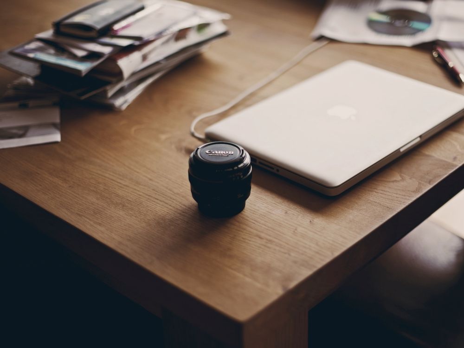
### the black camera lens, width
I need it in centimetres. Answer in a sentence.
I'd estimate 7.1cm.

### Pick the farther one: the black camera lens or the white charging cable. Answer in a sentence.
The white charging cable is the more distant one.

